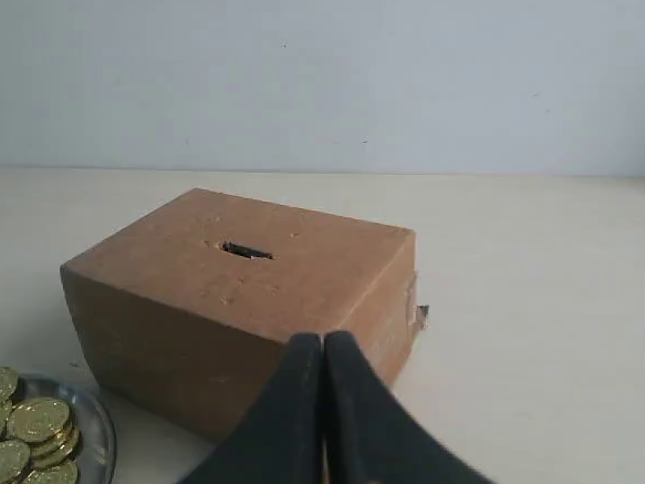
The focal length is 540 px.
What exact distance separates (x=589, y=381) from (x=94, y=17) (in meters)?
0.66

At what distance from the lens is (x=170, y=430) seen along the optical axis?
1.200 ft

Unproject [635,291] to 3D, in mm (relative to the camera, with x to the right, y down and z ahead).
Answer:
(256, 40, 458)

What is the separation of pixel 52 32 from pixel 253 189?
331 millimetres

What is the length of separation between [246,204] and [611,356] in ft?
0.93

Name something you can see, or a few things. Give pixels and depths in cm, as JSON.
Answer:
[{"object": "plate", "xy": [103, 448], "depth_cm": 35.9}, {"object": "box", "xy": [184, 310], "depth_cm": 30.2}]

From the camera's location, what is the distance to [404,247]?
1.125 feet

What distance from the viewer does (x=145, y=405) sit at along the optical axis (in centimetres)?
37.8

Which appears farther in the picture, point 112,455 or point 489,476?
point 112,455

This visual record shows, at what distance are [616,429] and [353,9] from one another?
1.572ft

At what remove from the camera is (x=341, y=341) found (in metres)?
0.11

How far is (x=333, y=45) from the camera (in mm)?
630

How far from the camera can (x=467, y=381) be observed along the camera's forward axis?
384mm

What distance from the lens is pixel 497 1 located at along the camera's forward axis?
22.59 inches

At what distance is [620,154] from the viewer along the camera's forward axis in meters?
0.63

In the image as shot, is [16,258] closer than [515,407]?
No

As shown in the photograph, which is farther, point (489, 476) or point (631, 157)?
point (631, 157)

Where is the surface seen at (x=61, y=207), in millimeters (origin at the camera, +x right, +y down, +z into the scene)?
(-321, -42, 669)
